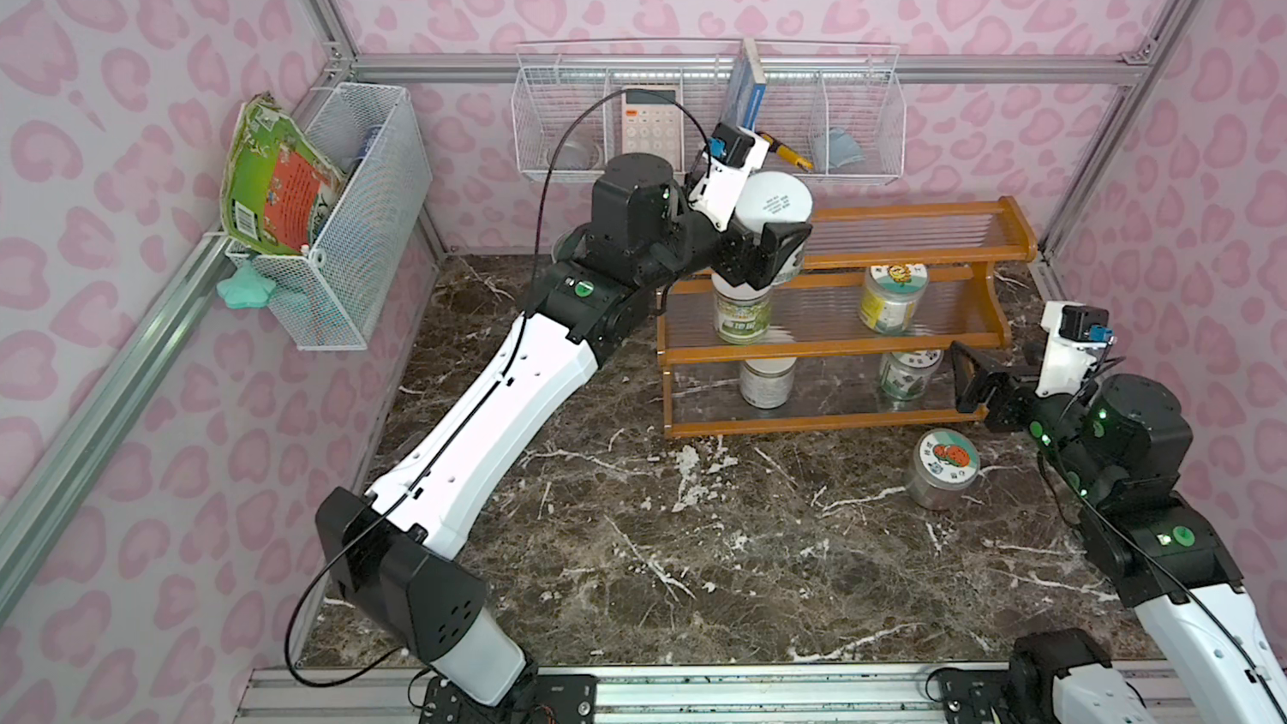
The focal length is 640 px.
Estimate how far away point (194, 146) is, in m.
0.70
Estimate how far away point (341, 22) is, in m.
0.91
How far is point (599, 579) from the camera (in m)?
0.85
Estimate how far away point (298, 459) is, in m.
0.88
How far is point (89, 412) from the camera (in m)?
0.56
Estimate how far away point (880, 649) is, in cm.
79.1
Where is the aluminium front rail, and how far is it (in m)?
(858, 722), 0.741 m
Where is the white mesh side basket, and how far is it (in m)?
(332, 295), 0.742 m
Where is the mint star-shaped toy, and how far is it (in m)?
(247, 287), 0.639 m
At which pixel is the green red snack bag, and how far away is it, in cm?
(278, 191), 75.5 cm
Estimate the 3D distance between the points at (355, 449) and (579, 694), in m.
0.53
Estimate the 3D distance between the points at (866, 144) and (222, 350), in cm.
92.4
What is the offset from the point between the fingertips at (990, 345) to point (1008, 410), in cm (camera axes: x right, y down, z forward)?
-2.1, 5.8, -8.7
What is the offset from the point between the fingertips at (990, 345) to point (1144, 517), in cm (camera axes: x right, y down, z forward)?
3.4, 12.4, -20.3
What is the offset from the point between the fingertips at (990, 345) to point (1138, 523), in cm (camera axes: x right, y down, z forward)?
2.5, 12.7, -20.9
